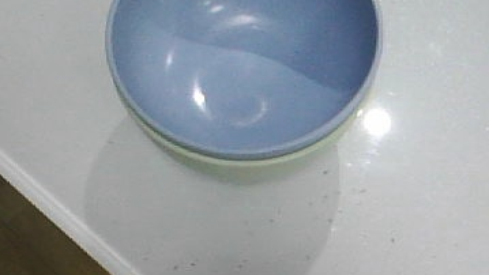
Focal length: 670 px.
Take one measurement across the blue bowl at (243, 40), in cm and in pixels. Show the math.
Actual span ≈ 13.4 cm
Edges: (106, 40), (379, 40)
Span in pixels = 379 - 106 = 273 px
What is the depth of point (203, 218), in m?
0.365
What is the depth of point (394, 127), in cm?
39.1
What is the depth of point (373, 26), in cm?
33.3
